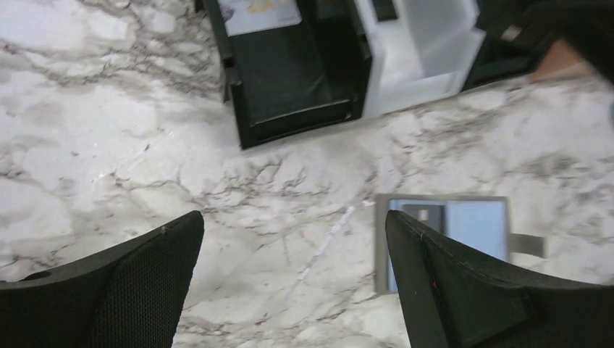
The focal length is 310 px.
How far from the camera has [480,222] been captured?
0.345 meters

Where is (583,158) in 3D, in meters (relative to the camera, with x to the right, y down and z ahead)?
(0.379, -0.027, 0.429)

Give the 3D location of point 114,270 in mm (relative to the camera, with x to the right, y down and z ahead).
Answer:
(-50, 24, 80)

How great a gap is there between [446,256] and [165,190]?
25.2 centimetres

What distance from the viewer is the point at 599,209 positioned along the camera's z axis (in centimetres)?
43.1

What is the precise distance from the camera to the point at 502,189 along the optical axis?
15.16 inches

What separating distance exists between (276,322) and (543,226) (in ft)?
1.168

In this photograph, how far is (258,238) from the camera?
298 millimetres

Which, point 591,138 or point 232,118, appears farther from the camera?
point 591,138

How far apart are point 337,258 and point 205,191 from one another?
0.476ft

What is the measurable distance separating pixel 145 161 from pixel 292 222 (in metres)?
0.144

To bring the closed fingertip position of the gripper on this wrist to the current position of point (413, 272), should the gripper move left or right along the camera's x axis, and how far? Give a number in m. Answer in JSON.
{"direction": "right", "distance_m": 0.045}

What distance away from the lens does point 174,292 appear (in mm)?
115

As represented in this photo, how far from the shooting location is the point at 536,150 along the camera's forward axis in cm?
40.6

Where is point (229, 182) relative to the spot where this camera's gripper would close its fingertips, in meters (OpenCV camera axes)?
(-0.068, -0.014, 0.144)

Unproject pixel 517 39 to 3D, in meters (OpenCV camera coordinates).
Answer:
(0.154, -0.103, 0.231)

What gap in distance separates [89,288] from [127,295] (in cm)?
1.6

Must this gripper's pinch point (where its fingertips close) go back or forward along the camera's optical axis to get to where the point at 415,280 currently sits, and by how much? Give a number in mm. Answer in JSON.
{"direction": "back", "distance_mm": 39}

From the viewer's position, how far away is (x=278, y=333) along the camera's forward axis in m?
0.296

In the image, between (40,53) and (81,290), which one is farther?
(40,53)

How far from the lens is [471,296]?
0.243 feet

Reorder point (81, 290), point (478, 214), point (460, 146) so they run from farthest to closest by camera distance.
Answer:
point (460, 146), point (478, 214), point (81, 290)

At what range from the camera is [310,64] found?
0.322 meters

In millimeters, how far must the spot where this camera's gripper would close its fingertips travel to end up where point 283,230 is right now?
160

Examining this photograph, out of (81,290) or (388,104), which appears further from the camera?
(388,104)

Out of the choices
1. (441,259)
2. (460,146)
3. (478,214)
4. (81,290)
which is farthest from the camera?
(460,146)

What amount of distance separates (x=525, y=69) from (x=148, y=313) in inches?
17.12
